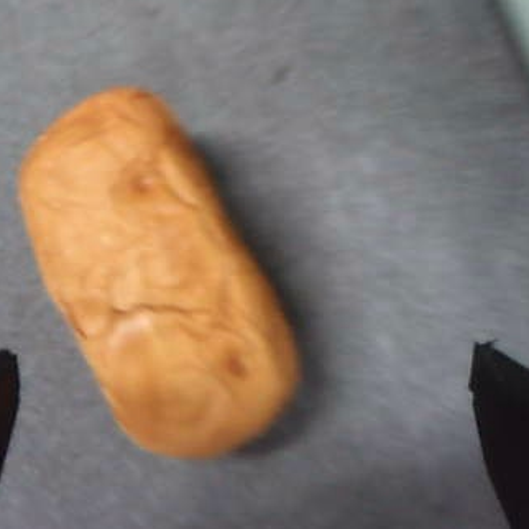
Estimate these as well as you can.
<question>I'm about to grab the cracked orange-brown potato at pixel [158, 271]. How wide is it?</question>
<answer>It measures about 4.4 cm.</answer>
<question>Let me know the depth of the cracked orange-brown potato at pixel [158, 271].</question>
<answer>The camera is 16.6 cm from the cracked orange-brown potato at pixel [158, 271].</answer>
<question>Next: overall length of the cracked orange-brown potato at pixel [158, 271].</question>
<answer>It's 9.1 cm long.</answer>
